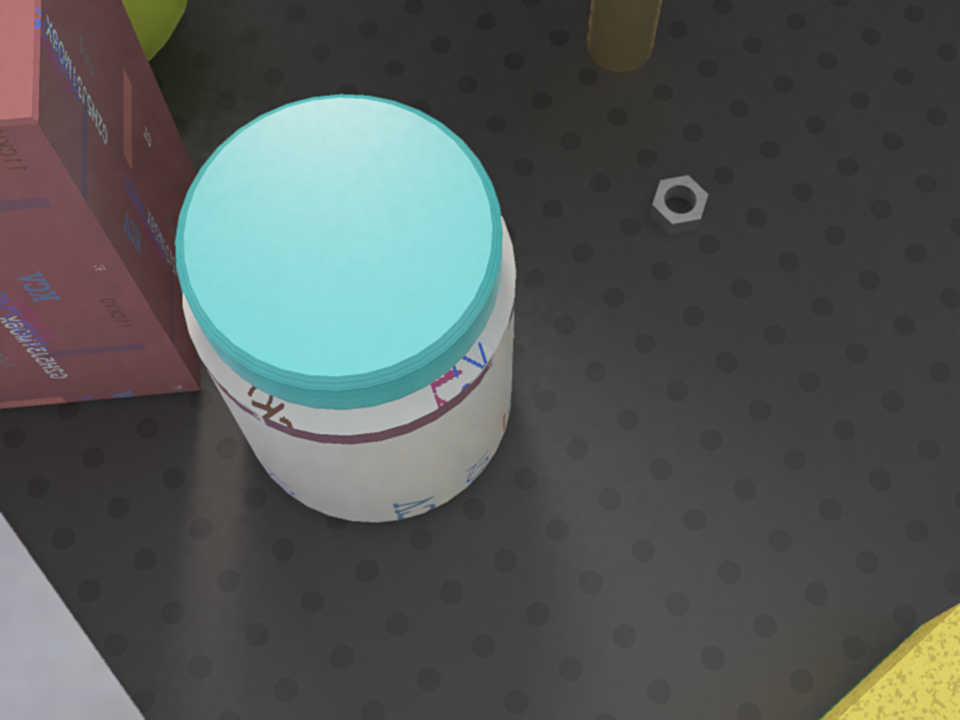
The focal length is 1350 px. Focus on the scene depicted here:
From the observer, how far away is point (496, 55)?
0.37m

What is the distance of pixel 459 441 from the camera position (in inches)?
11.29

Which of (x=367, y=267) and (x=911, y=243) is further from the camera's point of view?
(x=911, y=243)

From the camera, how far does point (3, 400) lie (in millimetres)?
330

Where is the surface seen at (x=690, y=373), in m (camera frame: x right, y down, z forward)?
(0.053, 0.003, 0.339)

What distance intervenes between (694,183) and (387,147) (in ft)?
0.39

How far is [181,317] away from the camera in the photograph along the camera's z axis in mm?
320

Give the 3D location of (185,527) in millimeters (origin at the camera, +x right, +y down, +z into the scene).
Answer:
(-71, 41, 326)

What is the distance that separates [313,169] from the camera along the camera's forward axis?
254 mm

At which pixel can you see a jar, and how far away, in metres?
(353, 302), 0.244 metres

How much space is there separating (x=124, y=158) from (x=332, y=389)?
74 millimetres

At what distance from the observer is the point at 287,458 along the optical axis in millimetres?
283

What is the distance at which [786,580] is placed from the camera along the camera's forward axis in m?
0.32

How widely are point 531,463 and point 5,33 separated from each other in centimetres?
16.3

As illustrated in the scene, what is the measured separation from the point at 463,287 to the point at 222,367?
51 millimetres

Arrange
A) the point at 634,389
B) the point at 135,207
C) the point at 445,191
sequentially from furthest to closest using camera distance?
the point at 634,389
the point at 135,207
the point at 445,191

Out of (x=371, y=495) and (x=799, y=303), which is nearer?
(x=371, y=495)

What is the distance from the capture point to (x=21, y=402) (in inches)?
13.08
